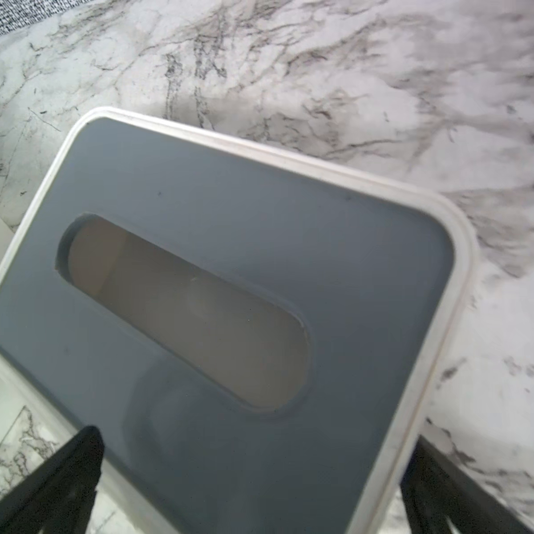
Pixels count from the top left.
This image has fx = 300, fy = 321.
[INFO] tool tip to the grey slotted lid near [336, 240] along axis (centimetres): 1.9
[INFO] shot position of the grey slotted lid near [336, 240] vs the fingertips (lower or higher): higher
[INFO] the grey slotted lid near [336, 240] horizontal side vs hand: right
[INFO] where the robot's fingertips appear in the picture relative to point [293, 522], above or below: above
